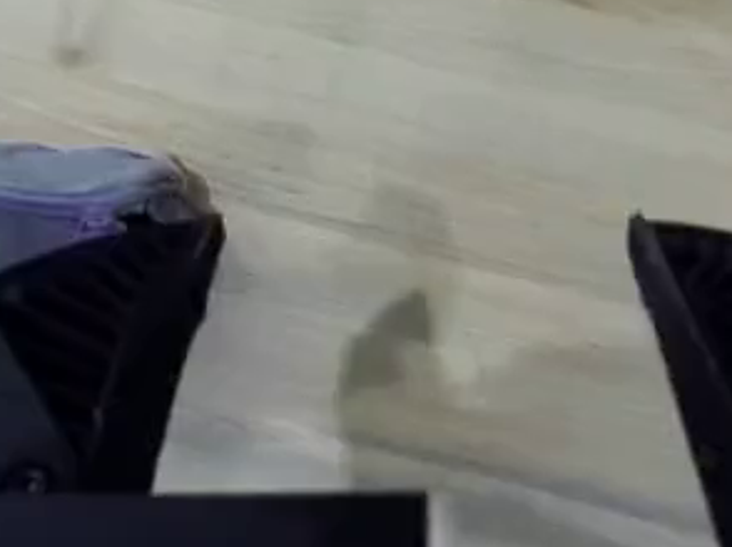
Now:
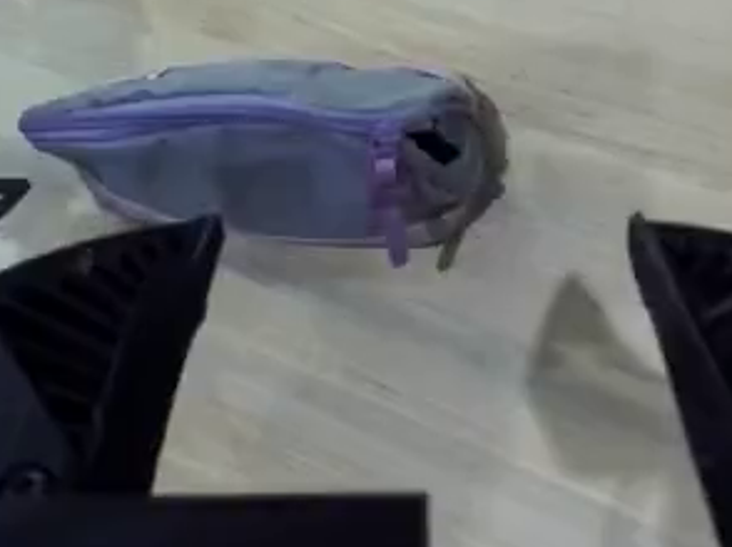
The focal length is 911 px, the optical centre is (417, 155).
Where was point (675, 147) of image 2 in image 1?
[380, 220]
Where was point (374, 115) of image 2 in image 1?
[82, 199]
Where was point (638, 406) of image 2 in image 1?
[354, 472]
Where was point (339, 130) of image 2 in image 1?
[41, 215]
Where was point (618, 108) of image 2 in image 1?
[326, 184]
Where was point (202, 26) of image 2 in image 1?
out of view
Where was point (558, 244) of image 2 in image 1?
[272, 320]
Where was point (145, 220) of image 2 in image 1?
out of view
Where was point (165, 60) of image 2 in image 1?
out of view
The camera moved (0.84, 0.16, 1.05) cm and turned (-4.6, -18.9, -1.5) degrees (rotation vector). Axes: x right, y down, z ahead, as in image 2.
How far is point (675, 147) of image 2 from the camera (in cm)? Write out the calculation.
In image 1: (380, 220)
Lens distortion: small
With the camera's turn undone = (380, 220) rotated by (4.6, 18.9, 1.5) degrees = (687, 150)
Parallax in x = 687 - 675 = 12 px
Pixels from centre = 687 - 417 = 270 px
Depth = (focal length · move right - pixels from centre · move ahead) / parallax = (911 · 0.84 - 270 · 1.05) / 12 = (765.24 - 283.5) / 12 = 481.74 / 12 = 40.1 cm
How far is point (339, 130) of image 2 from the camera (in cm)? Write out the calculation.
In image 1: (41, 215)
Lens distortion: small
With the camera's turn undone = (41, 215) rotated by (4.6, 18.9, 1.5) degrees = (361, 134)
Parallax in x = 361 - 339 = 22 px
Pixels from centre = 361 - 417 = -56 px
Depth = (focal length · move right - pixels from centre · move ahead) / parallax = (911 · 0.84 - (-56) · 1.05) / 22 = (765.24 - (-58.8)) / 22 = 824.04 / 22 = 37.5 cm
